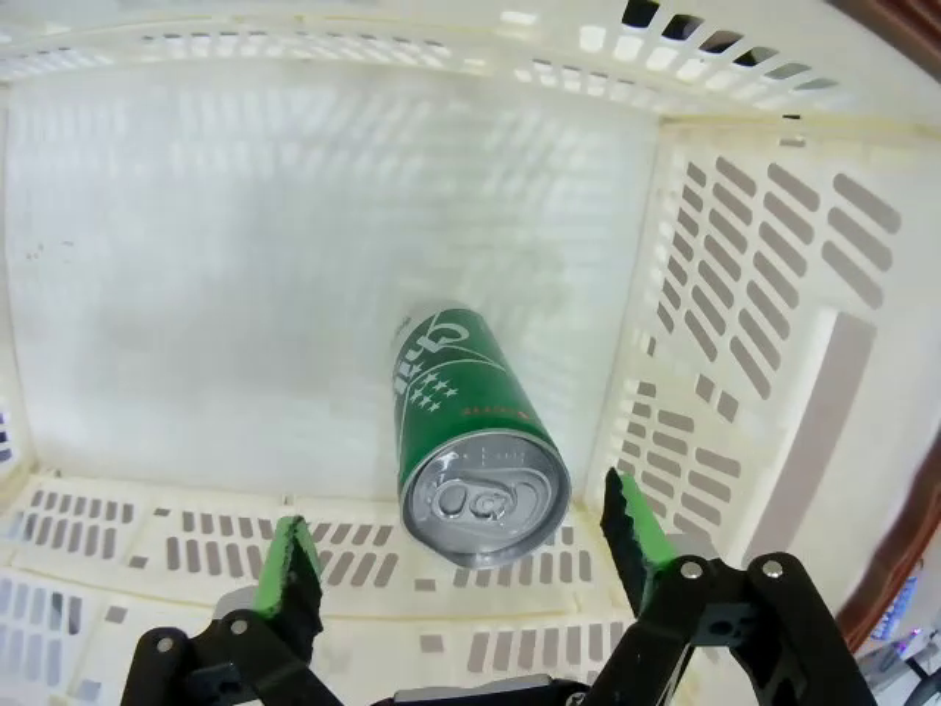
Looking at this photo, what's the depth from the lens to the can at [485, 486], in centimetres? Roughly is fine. 15 centimetres
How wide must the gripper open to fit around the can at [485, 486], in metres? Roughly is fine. 0.05 metres
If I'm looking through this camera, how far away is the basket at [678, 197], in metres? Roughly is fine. 0.24 metres
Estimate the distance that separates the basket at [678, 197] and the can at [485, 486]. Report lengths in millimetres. 173 millimetres
